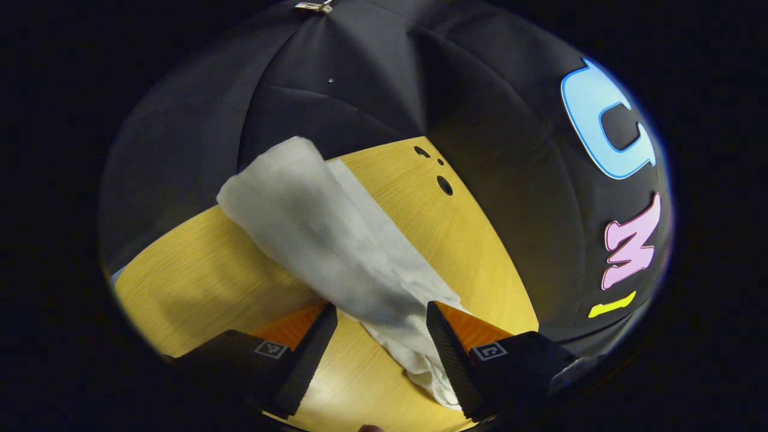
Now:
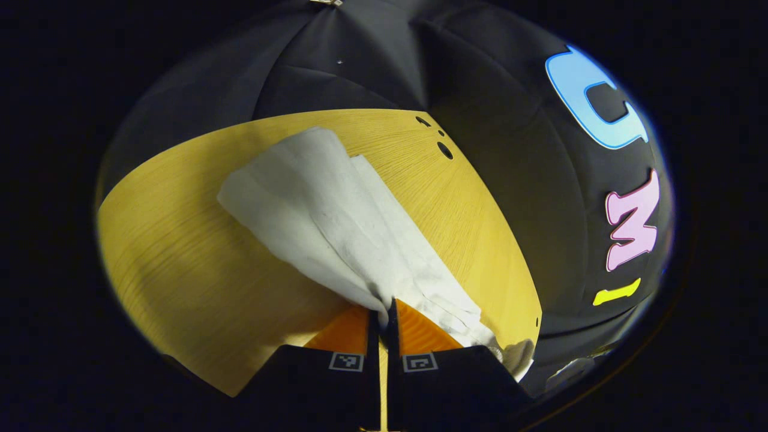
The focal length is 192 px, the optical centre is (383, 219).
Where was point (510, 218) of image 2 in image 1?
[509, 246]
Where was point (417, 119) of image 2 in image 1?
[416, 149]
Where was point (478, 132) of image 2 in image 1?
[481, 161]
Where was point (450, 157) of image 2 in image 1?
[450, 189]
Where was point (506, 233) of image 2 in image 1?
[505, 263]
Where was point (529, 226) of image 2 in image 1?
[528, 254]
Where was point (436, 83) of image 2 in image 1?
[437, 105]
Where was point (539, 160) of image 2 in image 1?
[543, 191]
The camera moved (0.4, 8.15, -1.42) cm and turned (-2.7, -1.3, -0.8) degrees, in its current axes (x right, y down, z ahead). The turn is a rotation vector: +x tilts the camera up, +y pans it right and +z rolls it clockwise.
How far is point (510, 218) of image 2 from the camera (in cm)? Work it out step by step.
Match in image 1: (509, 246)
Lens distortion: too large to triangulate
Estimated depth ≈ 50.4 cm
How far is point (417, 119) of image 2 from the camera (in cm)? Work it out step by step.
Match in image 1: (416, 149)
Lens distortion: too large to triangulate
Estimated depth ≈ 39.0 cm
